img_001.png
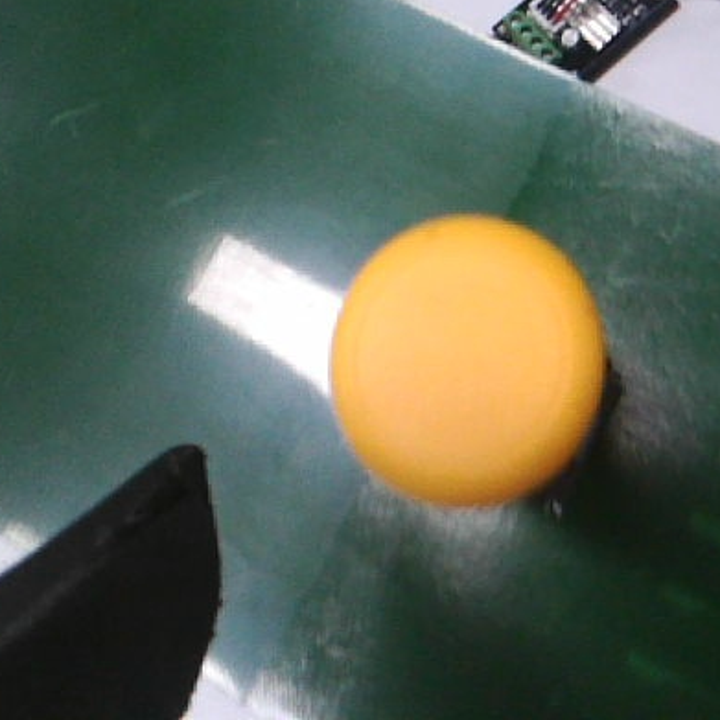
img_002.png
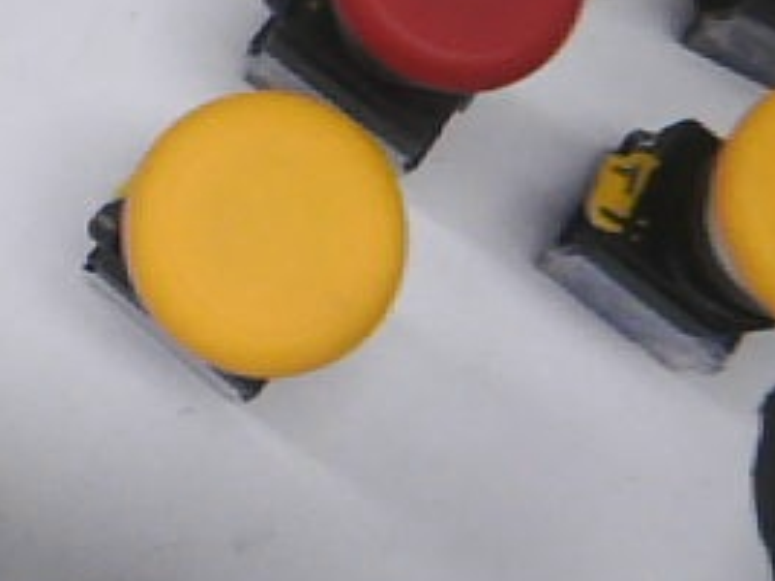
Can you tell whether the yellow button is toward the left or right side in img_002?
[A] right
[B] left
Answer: [B]
